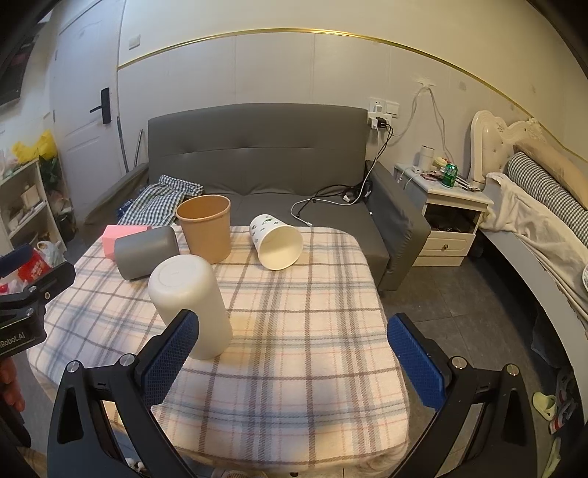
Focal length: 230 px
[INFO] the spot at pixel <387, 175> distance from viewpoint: 95.8 centimetres
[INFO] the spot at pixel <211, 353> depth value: 21.7 centimetres
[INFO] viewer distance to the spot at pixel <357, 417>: 16.9 centimetres
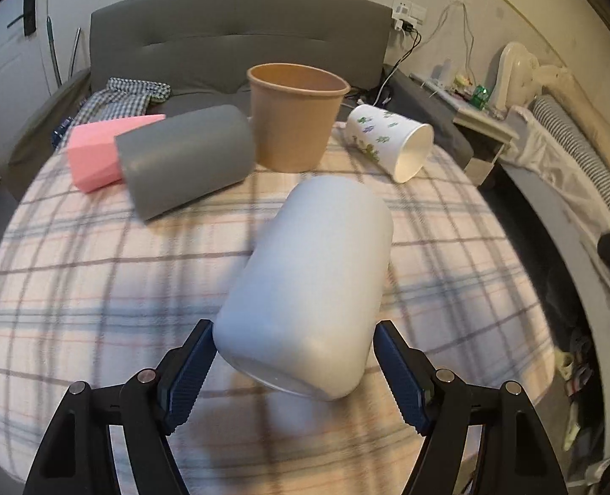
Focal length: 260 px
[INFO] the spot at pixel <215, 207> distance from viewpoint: 20.1 centimetres
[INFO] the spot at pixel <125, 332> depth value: 12.9 centimetres
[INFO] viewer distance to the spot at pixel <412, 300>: 18.2 centimetres
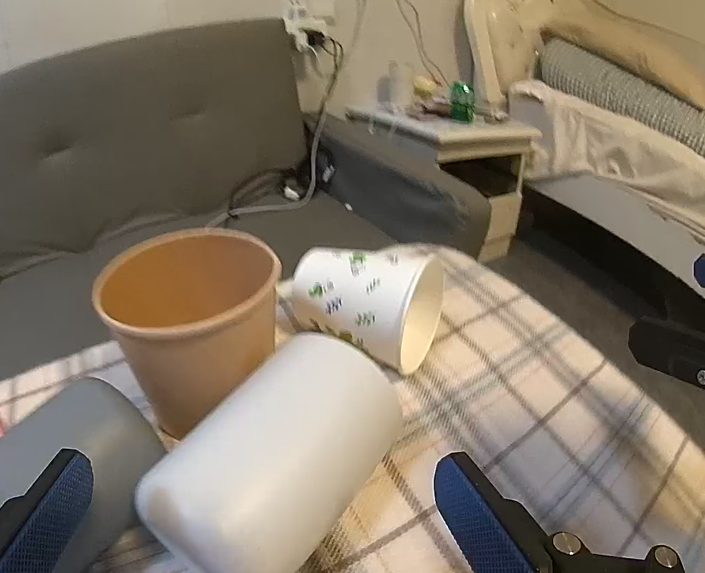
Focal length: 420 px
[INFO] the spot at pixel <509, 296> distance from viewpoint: 34.1 centimetres
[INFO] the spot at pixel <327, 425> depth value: 15.0 centimetres
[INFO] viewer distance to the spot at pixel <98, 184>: 77.3 centimetres
